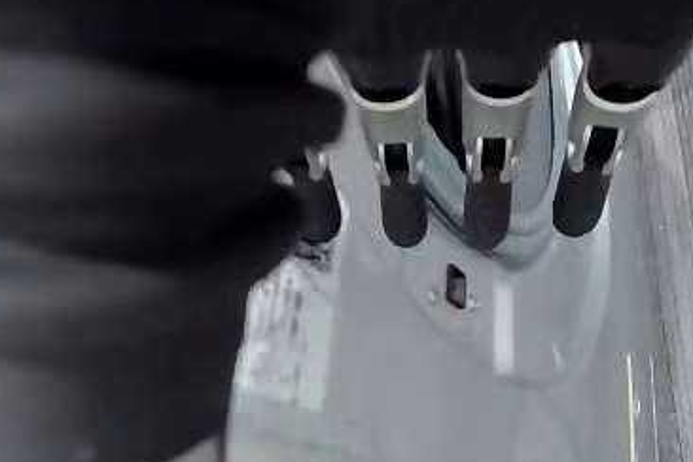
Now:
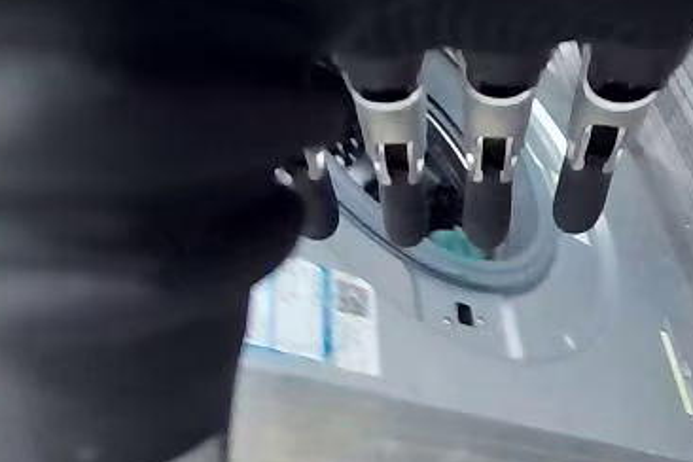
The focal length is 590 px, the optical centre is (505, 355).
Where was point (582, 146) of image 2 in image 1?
on the gripper
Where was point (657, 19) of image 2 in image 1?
on the gripper
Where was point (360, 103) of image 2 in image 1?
on the gripper
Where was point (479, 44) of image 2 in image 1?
on the gripper
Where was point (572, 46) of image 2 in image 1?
on the gripper
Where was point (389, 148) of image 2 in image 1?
on the gripper
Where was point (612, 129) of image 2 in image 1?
on the gripper
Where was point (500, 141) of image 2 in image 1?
on the gripper
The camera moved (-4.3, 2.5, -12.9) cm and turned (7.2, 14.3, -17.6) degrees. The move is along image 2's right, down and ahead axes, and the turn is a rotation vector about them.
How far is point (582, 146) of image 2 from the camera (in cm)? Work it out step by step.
Same point in image 1: it moves with the camera, so can't triangulate
Estimated depth ~ 15.4 cm
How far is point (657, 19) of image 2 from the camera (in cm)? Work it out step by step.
Same point in image 1: it moves with the camera, so can't triangulate
Estimated depth ~ 5.7 cm
